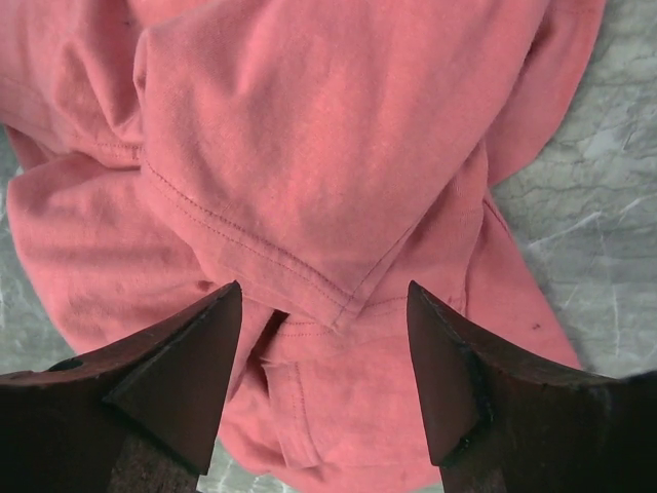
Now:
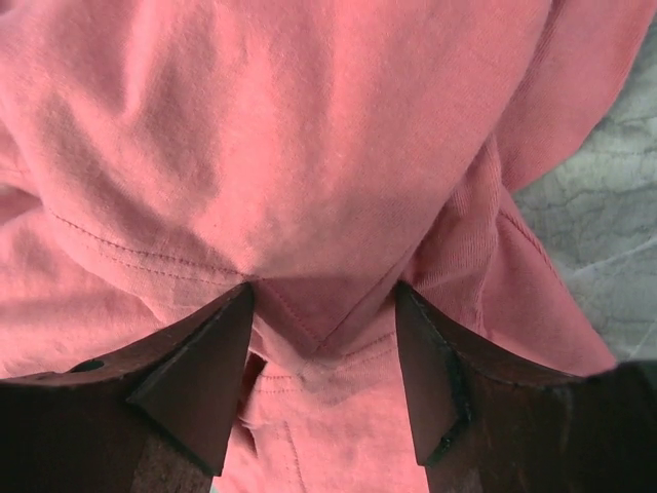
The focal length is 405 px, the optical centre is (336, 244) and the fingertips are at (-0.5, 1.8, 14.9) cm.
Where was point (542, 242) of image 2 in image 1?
[507, 223]
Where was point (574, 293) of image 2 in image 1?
[526, 261]
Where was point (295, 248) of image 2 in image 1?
[332, 223]
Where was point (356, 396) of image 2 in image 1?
[357, 347]
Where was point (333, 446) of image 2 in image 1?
[334, 386]
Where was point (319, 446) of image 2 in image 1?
[323, 386]
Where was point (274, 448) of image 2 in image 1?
[284, 389]
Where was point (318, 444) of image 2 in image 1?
[323, 384]
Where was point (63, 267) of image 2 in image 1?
[128, 225]
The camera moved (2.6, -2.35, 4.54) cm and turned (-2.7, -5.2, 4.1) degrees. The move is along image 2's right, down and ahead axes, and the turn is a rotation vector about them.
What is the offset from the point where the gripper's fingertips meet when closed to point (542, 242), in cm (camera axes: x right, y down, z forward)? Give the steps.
Match in image 1: (507, 223)
Lens distortion: small
Corrected for the turn = (507, 223) rotated by (2.7, 5.2, -4.1) degrees = (550, 188)
Parallax in y = 188 - 242 = -54 px
Pixels from centre = 188 - 244 = -56 px
Depth = (focal length × move down - pixels from centre × move ahead) / parallax = (405 × (-2.35) - (-56) × 4.54) / (-54) = (-951.75 - (-254.24)) / (-54) = -697.51 / (-54) = 12.9 cm
Right of the camera = (x - centre x) × depth / focal length = (542 - 336) × 12.9 / 405 = 6.6 cm
Down from the camera = (y - centre y) × depth / focal length = (242 - 244) × 12.9 / 405 = -0.1 cm
Offset = (right, down, depth) - fingertips = (6.6, -0.1, 12.9) - (-0.5, 1.8, 14.9) = (7.1, -1.9, -2.0) cm
Between the fingers? no
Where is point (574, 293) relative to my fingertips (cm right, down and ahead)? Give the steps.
Match in image 1: (526, 261)
Lens distortion: small
Corrected for the turn = (526, 261) rotated by (2.7, 5.2, -4.1) degrees = (573, 227)
Parallax in y = 227 - 293 = -66 px
Pixels from centre = 227 - 244 = -17 px
Depth = (focal length × move down - pixels from centre × move ahead) / parallax = (405 × (-2.35) - (-17) × 4.54) / (-66) = (-951.75 - (-77.18)) / (-66) = -874.57 / (-66) = 13.3 cm
Right of the camera = (x - centre x) × depth / focal length = (574 - 336) × 13.3 / 405 = 7.8 cm
Down from the camera = (y - centre y) × depth / focal length = (293 - 244) × 13.3 / 405 = 1.6 cm
Offset = (right, down, depth) - fingertips = (7.8, 1.6, 13.3) - (-0.5, 1.8, 14.9) = (8.3, -0.2, -1.6) cm
Between the fingers? no
